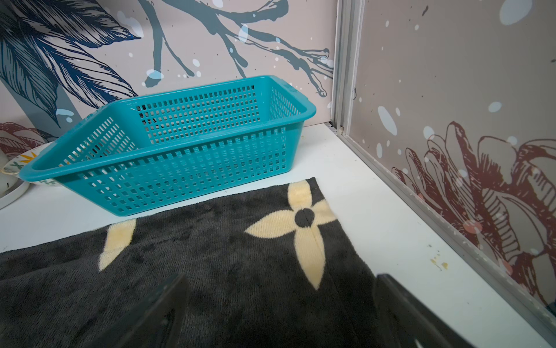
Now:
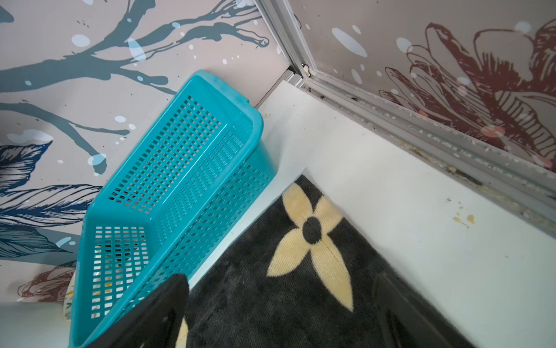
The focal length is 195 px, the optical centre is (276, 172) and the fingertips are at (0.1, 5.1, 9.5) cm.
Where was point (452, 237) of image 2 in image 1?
[426, 271]
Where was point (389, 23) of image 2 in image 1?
[423, 113]
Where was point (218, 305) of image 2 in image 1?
[177, 236]
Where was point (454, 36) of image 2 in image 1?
[466, 135]
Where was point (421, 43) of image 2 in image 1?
[441, 135]
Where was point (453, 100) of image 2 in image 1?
[449, 189]
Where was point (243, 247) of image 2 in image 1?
[232, 203]
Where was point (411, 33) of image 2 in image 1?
[436, 125]
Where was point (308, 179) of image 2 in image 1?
[317, 184]
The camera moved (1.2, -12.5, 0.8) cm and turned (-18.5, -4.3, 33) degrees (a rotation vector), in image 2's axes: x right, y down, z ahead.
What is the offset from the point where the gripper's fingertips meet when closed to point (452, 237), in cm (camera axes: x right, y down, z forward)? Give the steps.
In image 1: (426, 271)
Lens distortion: small
Corrected for the turn = (426, 271) rotated by (18.5, 4.3, -33) degrees = (458, 107)
Shift in y = 107 - 237 = -130 px
Pixels from centre = 107 - 172 = -65 px
Depth = (focal length * move down - pixels from centre * move ahead) / shift = (195 * (-12.5) - (-65) * 0.8) / (-130) = (-2437.5 - (-52)) / (-130) = -2385.5 / (-130) = 18.4 cm
Right of the camera: about 16.6 cm
Down from the camera: about 5.7 cm
From the fingertips = (right, down, depth) - fingertips = (16.6, 5.7, 18.4) - (0.1, 5.1, 9.5) = (16.5, 0.6, 8.9) cm
Would the fingertips close on that exact spot? no
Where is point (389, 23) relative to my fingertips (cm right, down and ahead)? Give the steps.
In image 1: (423, 113)
Lens distortion: small
Corrected for the turn = (423, 113) rotated by (18.5, 4.3, -33) degrees = (393, -78)
Shift in y = -78 - 23 = -101 px
Pixels from centre = -78 - 172 = -250 px
Depth = (focal length * move down - pixels from centre * move ahead) / shift = (195 * (-12.5) - (-250) * 0.8) / (-101) = (-2437.5 - (-200)) / (-101) = -2237.5 / (-101) = 22.2 cm
Right of the camera: about 12.9 cm
Down from the camera: about -15.9 cm
From the fingertips = (right, down, depth) - fingertips = (12.9, -15.9, 22.2) - (0.1, 5.1, 9.5) = (12.8, -21.0, 12.7) cm
Would the fingertips close on that exact spot? no
